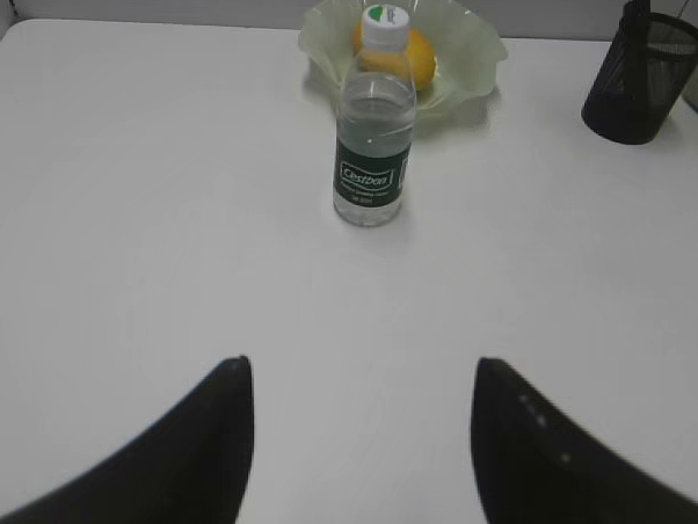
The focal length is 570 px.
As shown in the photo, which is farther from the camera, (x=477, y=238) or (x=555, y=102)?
(x=555, y=102)

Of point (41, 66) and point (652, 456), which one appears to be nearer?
point (652, 456)

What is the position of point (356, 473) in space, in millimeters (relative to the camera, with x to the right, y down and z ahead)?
(5, 127, 348)

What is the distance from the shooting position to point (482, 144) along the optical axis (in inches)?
22.27

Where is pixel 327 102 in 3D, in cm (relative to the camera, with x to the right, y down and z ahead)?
(-2.2, -16.6, 59.0)

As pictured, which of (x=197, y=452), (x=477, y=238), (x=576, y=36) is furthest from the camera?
(x=576, y=36)

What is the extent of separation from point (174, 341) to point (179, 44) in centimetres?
38.9

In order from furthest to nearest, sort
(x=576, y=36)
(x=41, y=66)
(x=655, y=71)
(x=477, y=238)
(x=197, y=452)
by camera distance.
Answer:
1. (x=576, y=36)
2. (x=41, y=66)
3. (x=655, y=71)
4. (x=477, y=238)
5. (x=197, y=452)

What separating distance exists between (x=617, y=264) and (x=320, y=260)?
245mm

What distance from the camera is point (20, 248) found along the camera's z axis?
0.436m

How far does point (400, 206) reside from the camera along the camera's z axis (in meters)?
0.498

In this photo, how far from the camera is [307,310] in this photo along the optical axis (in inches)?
16.59

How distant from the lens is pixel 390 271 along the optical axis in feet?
1.479

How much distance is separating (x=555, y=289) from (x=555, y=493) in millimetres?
400

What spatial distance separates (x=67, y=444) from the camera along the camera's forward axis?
345 mm

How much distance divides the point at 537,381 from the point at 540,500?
0.335 m

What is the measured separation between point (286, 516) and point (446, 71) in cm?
49.4

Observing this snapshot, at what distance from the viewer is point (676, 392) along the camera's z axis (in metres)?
0.401

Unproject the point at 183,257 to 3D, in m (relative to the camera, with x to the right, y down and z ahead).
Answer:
(-0.128, -0.003, 0.443)

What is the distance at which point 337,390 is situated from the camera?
38.2 centimetres

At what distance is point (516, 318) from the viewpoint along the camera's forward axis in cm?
43.2

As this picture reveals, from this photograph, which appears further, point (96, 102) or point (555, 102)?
point (555, 102)

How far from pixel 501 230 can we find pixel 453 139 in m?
0.125
